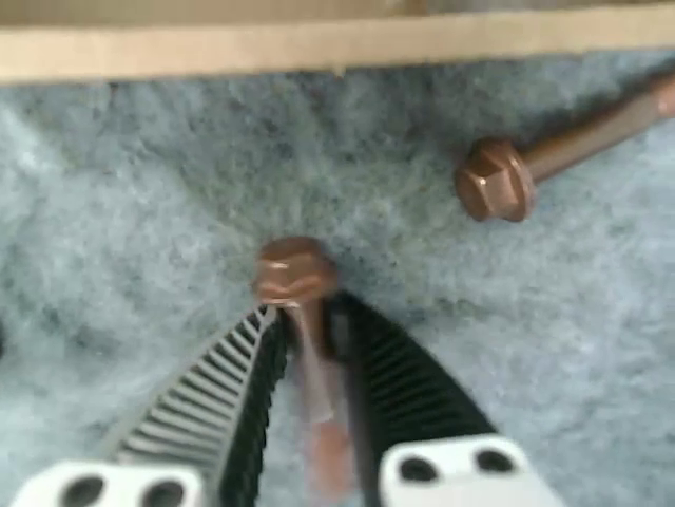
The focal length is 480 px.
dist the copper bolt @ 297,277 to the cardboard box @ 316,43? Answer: 55 millimetres
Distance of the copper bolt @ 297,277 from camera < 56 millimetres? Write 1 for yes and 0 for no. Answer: 0
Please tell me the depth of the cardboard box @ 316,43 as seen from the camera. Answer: 59 millimetres
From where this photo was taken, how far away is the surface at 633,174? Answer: 103 millimetres
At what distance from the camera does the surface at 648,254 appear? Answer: 110 millimetres
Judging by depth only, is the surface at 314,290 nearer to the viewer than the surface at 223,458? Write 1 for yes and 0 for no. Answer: 0
